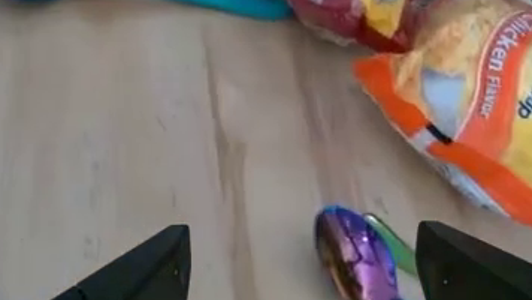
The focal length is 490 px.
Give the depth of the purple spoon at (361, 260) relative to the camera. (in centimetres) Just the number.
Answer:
20
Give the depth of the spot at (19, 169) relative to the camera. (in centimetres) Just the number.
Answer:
20
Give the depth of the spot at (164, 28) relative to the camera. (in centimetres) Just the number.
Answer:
25
